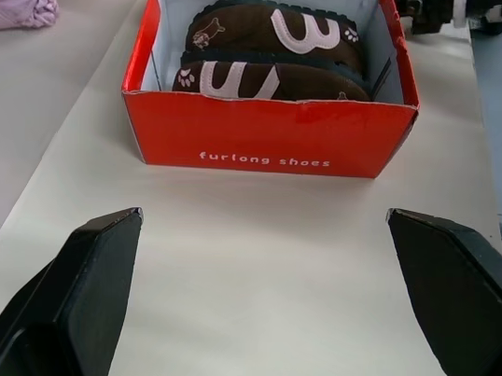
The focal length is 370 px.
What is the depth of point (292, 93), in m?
0.276
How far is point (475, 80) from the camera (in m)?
0.369
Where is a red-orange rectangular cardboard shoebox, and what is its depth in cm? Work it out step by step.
Pixel: (341, 137)
Edges: (127, 67), (413, 80)
Span in the image = √((413 − 127)² + (80 − 67)²) = 286 px
Physical span ≈ 20.2 cm
Depth = focal length × physical span / span in the image = 370 × 20.2 / 286 = 26.1 cm
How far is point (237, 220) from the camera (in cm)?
28.4
